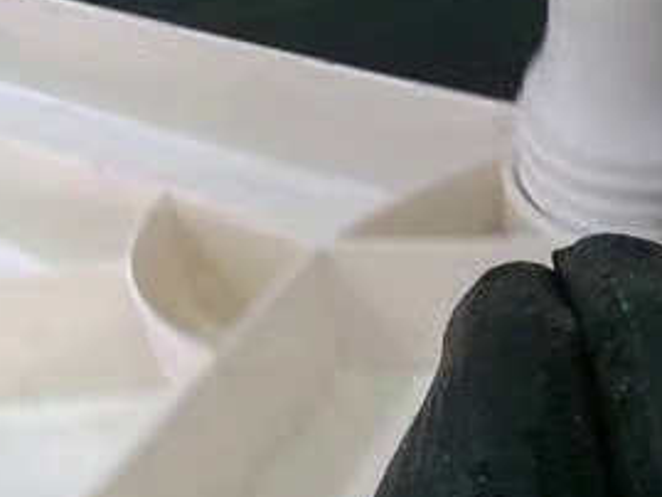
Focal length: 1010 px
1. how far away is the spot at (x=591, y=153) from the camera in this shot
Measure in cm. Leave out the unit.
18.8
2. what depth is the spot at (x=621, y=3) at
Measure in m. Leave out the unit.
0.170
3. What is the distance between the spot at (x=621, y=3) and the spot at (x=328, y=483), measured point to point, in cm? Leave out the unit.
10.8
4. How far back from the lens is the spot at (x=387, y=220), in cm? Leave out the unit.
20.6
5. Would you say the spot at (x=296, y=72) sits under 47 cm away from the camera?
yes
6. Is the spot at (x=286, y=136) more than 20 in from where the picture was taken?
no
